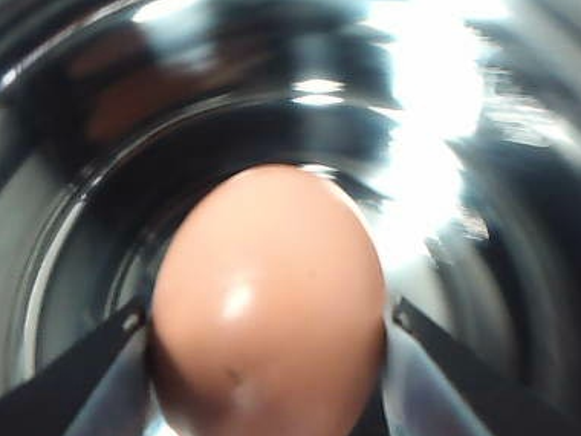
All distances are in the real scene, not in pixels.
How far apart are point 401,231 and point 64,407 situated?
199 mm

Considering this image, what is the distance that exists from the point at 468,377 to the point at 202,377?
39mm

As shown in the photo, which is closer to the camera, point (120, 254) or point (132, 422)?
point (132, 422)

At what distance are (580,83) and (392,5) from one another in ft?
0.19

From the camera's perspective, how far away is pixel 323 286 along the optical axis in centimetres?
11.0

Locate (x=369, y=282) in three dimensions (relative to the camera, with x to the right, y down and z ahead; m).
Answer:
(0.013, 0.011, 0.118)

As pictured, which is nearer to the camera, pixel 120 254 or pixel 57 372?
pixel 57 372

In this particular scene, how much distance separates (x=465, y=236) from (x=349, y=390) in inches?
6.09

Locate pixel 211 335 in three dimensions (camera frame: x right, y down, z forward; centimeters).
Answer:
(-1.2, 1.8, 10.6)

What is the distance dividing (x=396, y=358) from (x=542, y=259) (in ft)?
0.41

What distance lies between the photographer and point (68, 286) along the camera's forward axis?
0.26m

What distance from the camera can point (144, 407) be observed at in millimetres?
119

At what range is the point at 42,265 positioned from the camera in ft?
0.83

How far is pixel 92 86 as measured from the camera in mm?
231

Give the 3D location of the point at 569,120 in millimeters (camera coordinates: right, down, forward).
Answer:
(77, -27, 193)

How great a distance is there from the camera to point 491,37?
0.20 metres

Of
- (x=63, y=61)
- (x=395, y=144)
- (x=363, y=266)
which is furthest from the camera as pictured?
(x=395, y=144)

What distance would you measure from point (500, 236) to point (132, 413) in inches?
6.46

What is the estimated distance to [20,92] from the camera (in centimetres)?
21.5

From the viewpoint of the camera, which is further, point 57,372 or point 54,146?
point 54,146

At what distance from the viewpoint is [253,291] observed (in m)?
0.11

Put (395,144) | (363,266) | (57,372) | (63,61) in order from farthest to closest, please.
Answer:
(395,144), (63,61), (363,266), (57,372)

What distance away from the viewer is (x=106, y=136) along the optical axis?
0.25m
